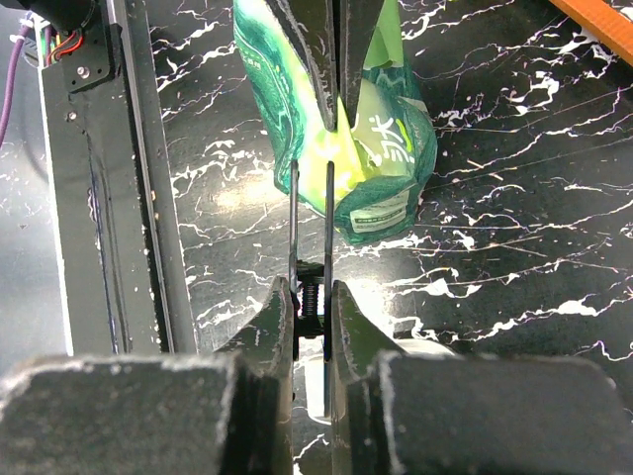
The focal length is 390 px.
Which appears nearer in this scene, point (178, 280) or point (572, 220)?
point (572, 220)

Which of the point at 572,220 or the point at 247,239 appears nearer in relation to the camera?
the point at 572,220

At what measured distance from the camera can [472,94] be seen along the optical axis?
0.350 m

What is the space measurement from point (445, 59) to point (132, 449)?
40.1 centimetres

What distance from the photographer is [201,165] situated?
42.5 cm

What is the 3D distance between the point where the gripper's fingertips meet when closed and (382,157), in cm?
9.8

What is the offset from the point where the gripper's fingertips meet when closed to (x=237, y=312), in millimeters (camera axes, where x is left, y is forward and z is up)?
(83, 249, -53)

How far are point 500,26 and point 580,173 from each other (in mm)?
151

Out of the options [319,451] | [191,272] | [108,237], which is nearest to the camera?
[319,451]

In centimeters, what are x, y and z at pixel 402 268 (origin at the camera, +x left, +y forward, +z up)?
(-7.5, 35.6, -2.5)

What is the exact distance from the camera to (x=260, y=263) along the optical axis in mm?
395

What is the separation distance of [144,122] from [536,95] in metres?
0.412

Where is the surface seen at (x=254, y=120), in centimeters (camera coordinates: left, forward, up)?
(7.0, 41.0, 12.9)

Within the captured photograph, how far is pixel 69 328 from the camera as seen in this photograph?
454mm

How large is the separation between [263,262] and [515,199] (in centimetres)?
24.2

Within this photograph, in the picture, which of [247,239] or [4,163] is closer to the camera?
[247,239]

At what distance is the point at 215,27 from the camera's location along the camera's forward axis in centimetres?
43.4

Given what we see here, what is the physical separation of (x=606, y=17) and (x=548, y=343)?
264 millimetres

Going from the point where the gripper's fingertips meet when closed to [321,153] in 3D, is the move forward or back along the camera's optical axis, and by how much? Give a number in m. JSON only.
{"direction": "forward", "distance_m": 0.052}

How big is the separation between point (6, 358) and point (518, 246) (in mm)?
599

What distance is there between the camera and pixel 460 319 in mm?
338

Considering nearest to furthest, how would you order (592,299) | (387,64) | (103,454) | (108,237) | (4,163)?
(103,454)
(387,64)
(592,299)
(108,237)
(4,163)

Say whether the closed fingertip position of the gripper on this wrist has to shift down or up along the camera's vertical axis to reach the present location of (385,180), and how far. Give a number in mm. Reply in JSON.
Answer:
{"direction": "up", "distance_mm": 53}

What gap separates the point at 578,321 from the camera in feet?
1.027

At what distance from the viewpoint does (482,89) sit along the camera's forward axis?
0.348 metres

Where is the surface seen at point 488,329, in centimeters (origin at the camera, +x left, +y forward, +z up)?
(-14.4, 33.1, -7.5)

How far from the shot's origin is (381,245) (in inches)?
14.27
